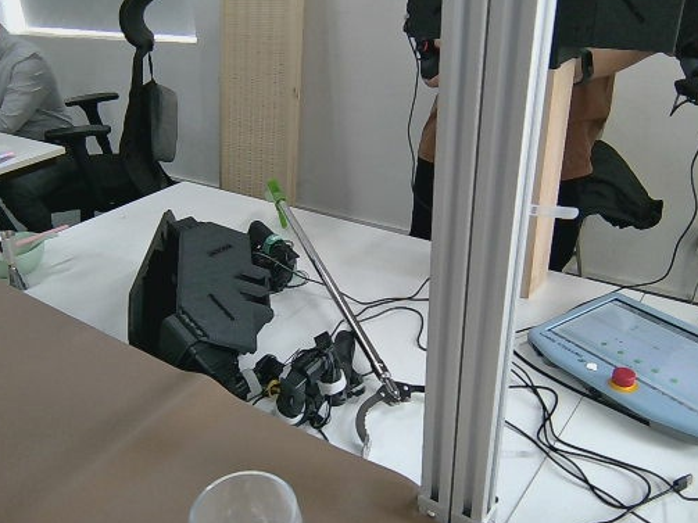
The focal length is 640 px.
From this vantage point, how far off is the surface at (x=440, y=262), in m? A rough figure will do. Approx. 0.48 metres.
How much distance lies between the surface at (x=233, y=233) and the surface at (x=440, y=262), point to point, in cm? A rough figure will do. Approx. 62 centimetres.
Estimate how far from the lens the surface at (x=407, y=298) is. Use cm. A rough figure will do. Approx. 117 centimetres.
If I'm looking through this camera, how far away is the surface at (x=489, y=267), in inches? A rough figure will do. Approx. 18 inches.
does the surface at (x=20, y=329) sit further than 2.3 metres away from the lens No.
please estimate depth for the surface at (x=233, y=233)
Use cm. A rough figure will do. Approx. 105 centimetres.
